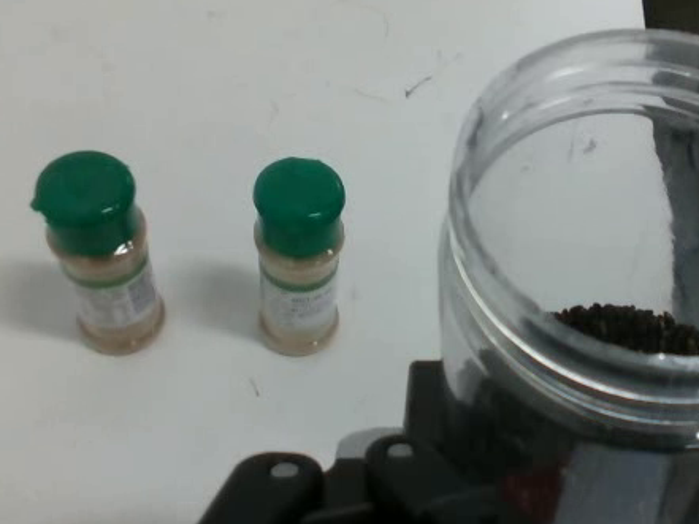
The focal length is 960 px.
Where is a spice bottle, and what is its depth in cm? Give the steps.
Position in the image: (84, 197)
Edge pixels: (62, 267), (145, 235)
Size in pixels = √((145 − 62)² + (267 − 235)²) = 89 px
True size ≈ 3.4 cm
Distance = focal length × true size / size in pixels = 960 × 3.4 / 89 = 36.7 cm
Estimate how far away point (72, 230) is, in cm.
36.2
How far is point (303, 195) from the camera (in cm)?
37.6
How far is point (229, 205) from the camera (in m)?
0.494
